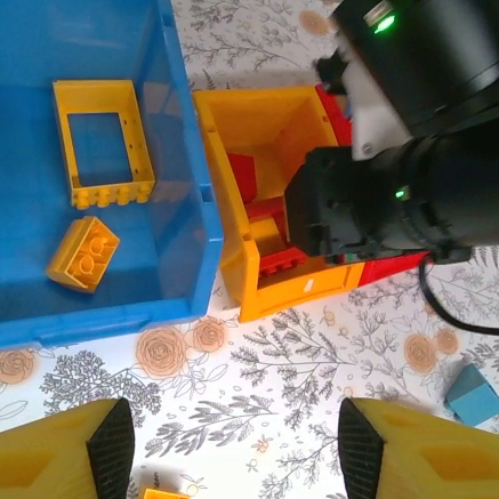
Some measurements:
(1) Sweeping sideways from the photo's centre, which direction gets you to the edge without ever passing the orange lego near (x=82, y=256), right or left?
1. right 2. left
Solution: 1
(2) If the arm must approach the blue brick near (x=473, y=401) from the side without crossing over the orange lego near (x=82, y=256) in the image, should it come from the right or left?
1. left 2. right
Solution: 2
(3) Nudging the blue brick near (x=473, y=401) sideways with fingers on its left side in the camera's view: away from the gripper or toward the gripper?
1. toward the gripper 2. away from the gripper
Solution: 2
